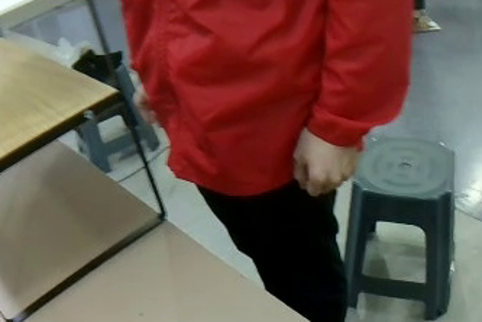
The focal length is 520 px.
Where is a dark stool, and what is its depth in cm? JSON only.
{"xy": [404, 180], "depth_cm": 127.4}
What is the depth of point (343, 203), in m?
1.903
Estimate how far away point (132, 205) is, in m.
0.604
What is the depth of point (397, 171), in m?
1.304
